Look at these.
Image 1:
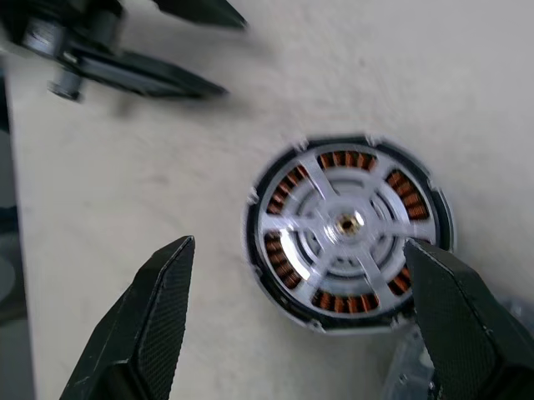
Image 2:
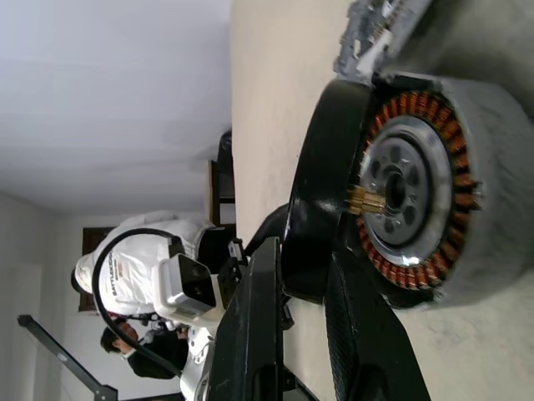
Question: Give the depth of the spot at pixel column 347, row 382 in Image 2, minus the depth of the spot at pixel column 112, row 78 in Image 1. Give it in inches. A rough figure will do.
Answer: -4

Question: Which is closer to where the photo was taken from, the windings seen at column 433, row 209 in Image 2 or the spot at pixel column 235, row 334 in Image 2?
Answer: spot at pixel column 235, row 334 in Image 2

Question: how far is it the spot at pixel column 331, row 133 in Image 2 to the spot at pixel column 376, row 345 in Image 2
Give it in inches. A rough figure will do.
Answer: 2

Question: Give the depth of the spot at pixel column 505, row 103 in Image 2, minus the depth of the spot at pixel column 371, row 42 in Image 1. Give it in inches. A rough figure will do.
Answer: -3

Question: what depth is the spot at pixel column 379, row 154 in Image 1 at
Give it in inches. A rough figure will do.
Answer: 5

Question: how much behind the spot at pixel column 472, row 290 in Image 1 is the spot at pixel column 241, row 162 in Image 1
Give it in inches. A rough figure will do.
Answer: 4

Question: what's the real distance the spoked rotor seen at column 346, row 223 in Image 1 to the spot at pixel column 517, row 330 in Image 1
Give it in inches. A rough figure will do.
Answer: 3

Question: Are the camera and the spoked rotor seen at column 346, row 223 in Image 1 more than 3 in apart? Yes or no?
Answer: Yes

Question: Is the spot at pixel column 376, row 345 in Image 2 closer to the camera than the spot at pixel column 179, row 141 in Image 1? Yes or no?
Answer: Yes

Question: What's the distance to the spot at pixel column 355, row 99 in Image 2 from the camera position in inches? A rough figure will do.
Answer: 4

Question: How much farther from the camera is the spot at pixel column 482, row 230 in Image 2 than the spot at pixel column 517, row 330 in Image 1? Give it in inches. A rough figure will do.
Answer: 1

